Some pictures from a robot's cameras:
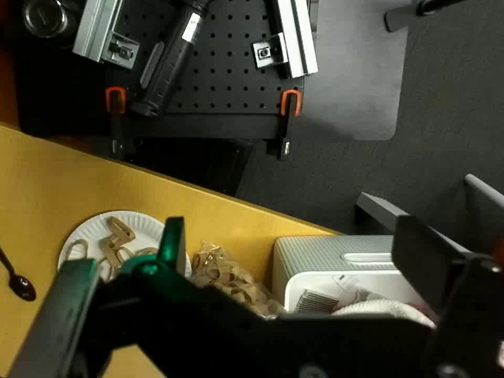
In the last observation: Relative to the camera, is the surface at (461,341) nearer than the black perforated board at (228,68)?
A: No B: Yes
B: Yes

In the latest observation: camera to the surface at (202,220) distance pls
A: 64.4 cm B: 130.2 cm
A: 64.4 cm

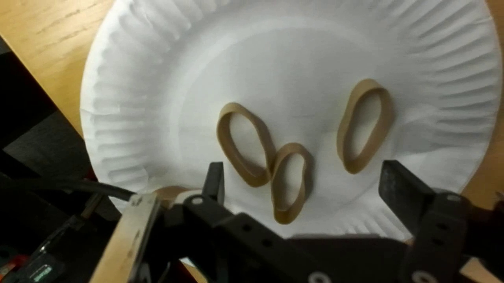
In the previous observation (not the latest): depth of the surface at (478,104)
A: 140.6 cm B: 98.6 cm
A: 140.6 cm

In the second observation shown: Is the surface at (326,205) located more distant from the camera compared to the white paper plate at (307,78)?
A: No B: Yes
B: Yes

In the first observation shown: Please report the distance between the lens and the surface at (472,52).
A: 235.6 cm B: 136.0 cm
B: 136.0 cm

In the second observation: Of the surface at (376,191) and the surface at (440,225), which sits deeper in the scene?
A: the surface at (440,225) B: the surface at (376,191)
B: the surface at (376,191)

